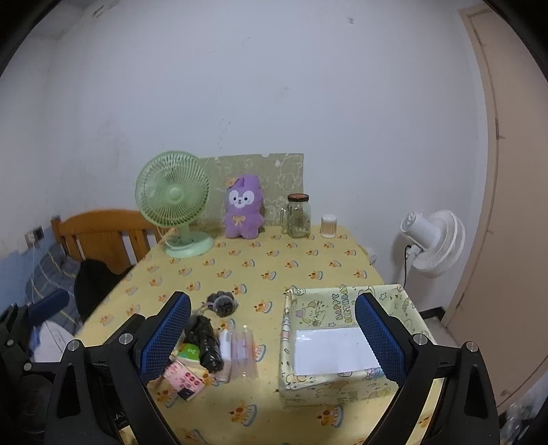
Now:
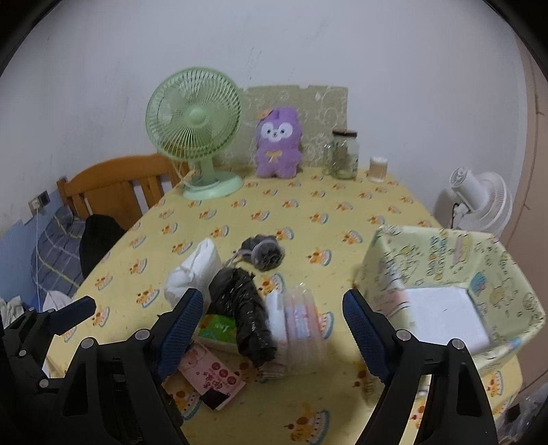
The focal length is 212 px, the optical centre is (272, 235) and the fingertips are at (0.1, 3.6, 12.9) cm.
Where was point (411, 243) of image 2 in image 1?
[315, 299]
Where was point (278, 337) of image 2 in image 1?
[225, 357]
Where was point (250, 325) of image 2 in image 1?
[205, 347]
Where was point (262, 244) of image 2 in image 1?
[220, 299]
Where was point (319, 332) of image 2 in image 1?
[253, 357]
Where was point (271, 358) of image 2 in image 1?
[219, 369]
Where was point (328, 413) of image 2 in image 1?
[256, 406]
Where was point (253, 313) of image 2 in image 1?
[206, 341]
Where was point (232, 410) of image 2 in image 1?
[196, 400]
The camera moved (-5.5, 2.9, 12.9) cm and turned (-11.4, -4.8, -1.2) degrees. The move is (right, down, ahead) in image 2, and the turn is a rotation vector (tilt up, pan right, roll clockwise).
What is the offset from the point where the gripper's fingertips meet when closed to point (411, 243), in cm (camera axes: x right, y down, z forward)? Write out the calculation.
Same point in image 1: (315, 299)
Lens distortion: too large to triangulate
Depth ~ 19.0 cm
Right of the camera ~ 14.9 cm
Down from the camera ~ 0.8 cm
Offset = (right, down, depth) - fingertips = (14.9, 0.8, 19.0) - (0.1, 3.6, 12.9) = (14.8, -2.8, 6.1) cm
Is that point where the fingertips would close? no
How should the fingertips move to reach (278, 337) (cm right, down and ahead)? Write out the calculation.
Same point in image 1: (225, 357)
Lens distortion: too large to triangulate
Depth ~ 18.5 cm
Right of the camera ~ 0.6 cm
Down from the camera ~ 9.6 cm
Offset = (right, down, depth) - fingertips = (0.6, 9.6, 18.5) - (0.1, 3.6, 12.9) = (0.5, 6.0, 5.6) cm
Is that point where the fingertips would close? no
